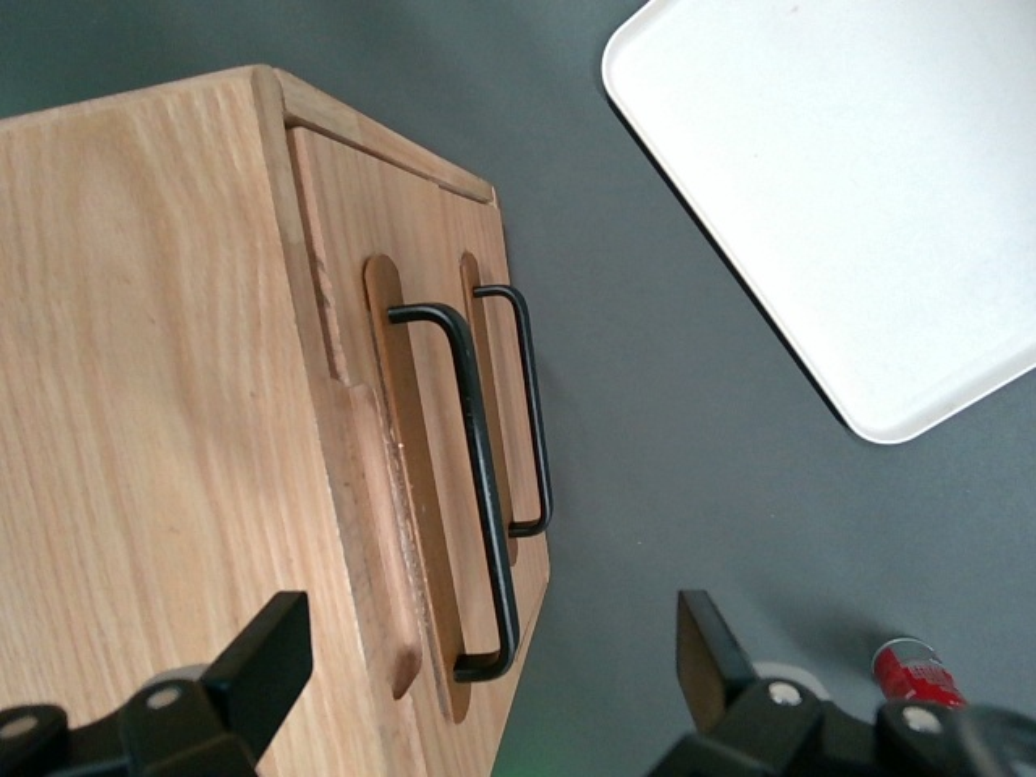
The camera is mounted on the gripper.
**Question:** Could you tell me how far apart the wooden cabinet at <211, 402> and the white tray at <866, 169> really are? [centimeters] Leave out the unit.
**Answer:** 46.2

